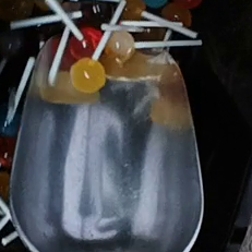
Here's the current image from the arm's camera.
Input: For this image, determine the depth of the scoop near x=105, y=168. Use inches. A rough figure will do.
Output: The camera is 5 inches from the scoop near x=105, y=168.
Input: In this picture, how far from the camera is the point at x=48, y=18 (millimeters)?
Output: Its depth is about 143 millimeters.
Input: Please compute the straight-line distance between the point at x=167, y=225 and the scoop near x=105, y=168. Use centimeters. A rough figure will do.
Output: I get 3 centimeters.
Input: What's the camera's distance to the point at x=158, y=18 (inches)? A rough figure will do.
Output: 6 inches, roughly.
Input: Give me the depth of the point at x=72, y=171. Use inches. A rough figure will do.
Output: I'd say 5 inches.
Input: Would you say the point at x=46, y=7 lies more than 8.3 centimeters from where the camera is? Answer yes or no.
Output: Yes
